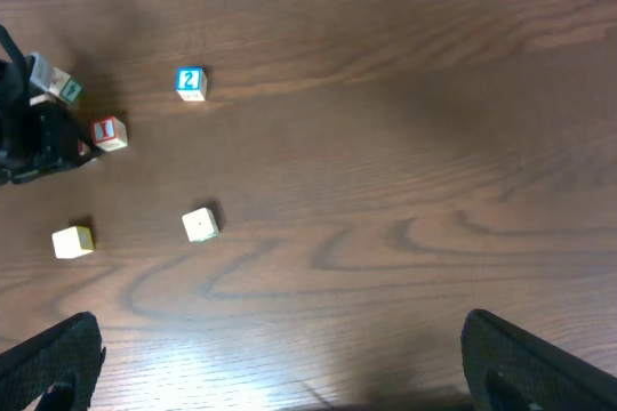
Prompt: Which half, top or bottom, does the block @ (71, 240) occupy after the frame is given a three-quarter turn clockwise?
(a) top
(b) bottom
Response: b

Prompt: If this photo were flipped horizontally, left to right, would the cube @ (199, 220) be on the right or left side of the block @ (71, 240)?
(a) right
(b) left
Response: b

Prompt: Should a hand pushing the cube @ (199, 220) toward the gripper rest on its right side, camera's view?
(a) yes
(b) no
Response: b

